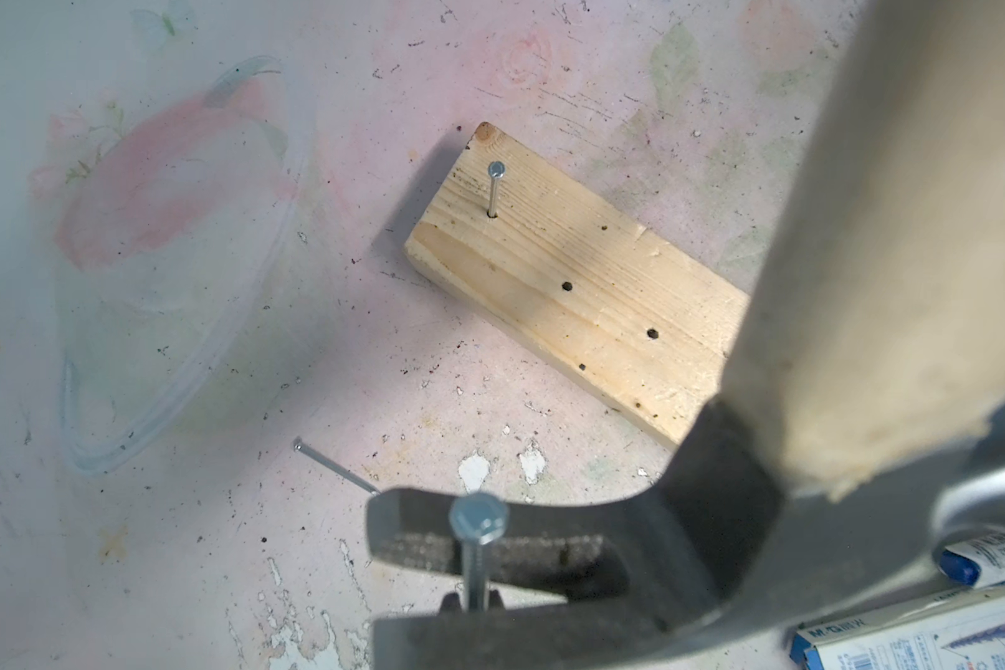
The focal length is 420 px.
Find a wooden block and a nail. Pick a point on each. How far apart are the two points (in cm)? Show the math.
Wooden block: pixel (615, 306), depth ≈ 21.2 cm
Nail: pixel (495, 166), depth ≈ 17.4 cm
Gap across the image ≈ 8.1 cm
Depth gap = 21.2 − 17.4 = 3.8 cm
Distance = √(gap across the image² + depth gap²) = √(8.1² + 3.8²) = 8.9 cm
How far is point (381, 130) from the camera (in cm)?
26.5
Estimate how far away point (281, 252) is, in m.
0.264
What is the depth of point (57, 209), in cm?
27.4
